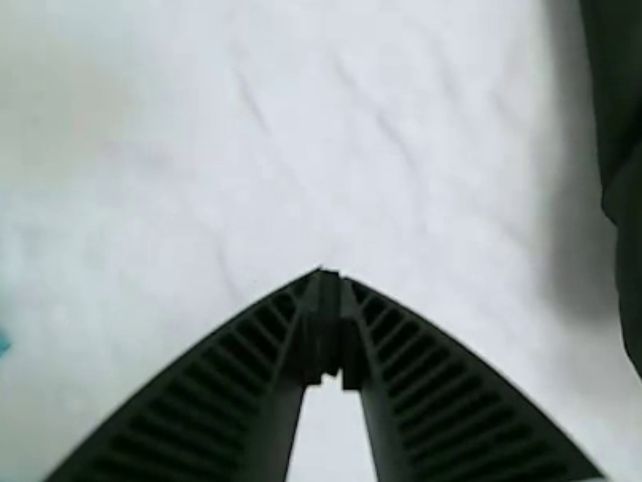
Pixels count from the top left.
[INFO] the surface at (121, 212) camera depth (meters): 0.20
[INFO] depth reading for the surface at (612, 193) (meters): 0.18
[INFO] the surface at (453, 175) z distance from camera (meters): 0.19
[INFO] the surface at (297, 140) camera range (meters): 0.19
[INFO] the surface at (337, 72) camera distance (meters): 0.18
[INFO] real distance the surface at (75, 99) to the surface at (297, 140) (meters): 0.06
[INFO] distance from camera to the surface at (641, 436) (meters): 0.21
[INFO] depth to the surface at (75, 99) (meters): 0.19
